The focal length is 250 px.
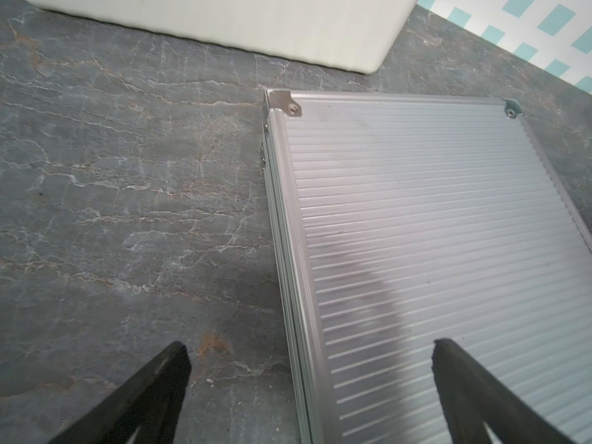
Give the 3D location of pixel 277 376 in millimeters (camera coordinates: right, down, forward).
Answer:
(-11, 88, 153)

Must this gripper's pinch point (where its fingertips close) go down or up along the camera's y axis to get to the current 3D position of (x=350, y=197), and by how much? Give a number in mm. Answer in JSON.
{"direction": "up", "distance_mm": 61}

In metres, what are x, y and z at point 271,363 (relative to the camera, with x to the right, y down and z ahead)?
(-0.015, 0.081, 0.155)

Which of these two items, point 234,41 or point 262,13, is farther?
point 234,41

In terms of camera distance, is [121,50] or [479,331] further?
[121,50]

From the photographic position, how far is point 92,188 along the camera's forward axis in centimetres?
17.0

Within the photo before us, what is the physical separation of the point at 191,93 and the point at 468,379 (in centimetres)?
24.2

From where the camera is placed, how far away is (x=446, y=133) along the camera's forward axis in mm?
165

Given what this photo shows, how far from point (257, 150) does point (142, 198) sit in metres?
0.09

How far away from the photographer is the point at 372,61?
235 millimetres

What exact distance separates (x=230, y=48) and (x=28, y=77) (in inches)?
5.91

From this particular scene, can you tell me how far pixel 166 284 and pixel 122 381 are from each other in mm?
49

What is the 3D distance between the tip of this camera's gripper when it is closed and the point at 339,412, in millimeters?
26

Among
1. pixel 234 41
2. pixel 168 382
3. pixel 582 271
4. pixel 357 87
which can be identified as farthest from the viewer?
pixel 357 87

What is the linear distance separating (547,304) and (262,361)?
6.63 inches

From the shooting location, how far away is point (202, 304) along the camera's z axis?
15.9 centimetres

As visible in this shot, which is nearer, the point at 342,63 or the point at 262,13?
the point at 262,13

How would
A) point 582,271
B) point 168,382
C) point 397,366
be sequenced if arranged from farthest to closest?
point 582,271
point 397,366
point 168,382

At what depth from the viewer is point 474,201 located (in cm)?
15.0

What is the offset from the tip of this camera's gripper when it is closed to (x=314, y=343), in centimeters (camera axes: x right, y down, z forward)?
(0.3, 0.0, 0.9)

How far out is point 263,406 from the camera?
0.15 meters

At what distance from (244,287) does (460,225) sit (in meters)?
0.14

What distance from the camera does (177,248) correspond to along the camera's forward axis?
0.17 m

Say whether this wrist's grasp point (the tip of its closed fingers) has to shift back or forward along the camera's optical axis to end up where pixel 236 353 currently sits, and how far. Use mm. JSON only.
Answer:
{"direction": "forward", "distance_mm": 57}

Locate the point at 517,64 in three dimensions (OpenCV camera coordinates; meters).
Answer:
(0.319, -0.212, 0.334)

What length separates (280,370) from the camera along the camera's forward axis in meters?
0.15

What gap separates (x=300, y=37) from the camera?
0.699ft
